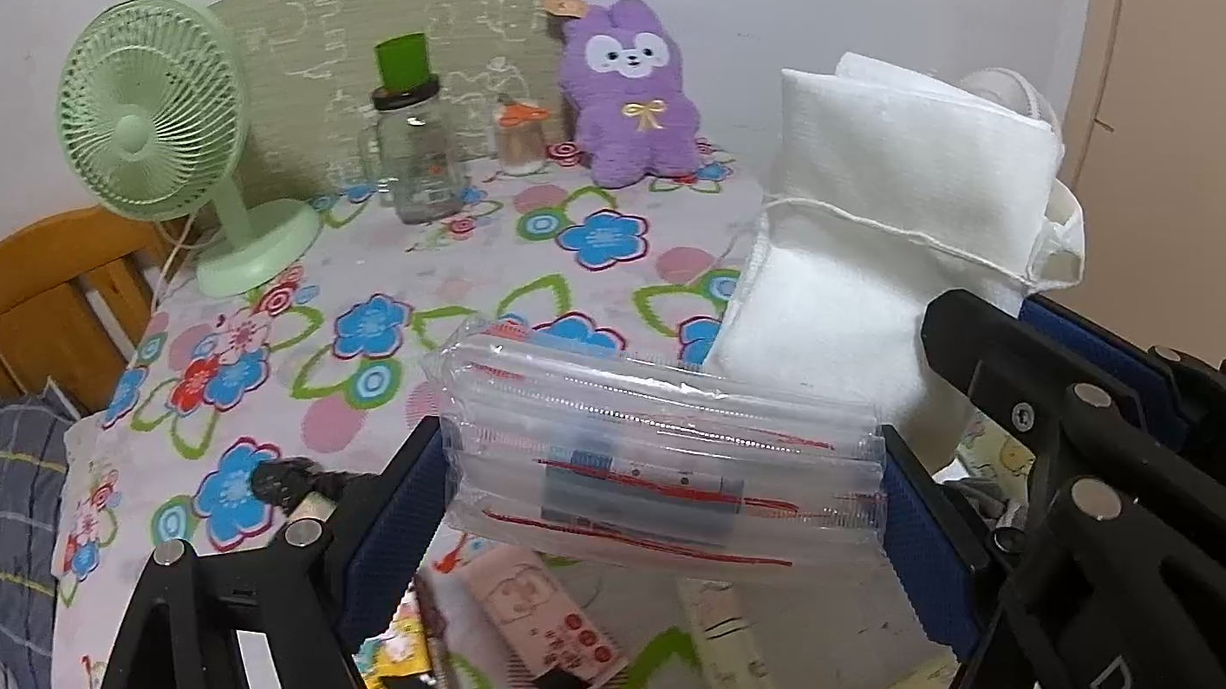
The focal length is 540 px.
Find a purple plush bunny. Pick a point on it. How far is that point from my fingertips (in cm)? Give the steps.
Where the fingertips would meet: at (654, 417), depth ≈ 13.1 cm
Purple plush bunny: at (637, 98), depth ≈ 52.6 cm
Forward = object depth - fingertip depth = 52.6 - 13.1 = 39.5 cm
Right of the fingertips ≈ -1.8 cm
Down from the fingertips ≈ -21.9 cm
Straight-line distance = √(forward² + right² + down²) = √(39.5² + (-1.8)² + (-21.9)²) = 45.2 cm
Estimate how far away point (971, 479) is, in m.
0.241
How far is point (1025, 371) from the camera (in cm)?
7.5
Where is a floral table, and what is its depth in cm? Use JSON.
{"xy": [494, 297], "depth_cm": 41.7}
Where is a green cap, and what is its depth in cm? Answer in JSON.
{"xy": [406, 62], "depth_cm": 42.7}
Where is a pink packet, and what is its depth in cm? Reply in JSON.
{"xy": [555, 635], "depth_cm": 20.7}
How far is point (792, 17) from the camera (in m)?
0.651
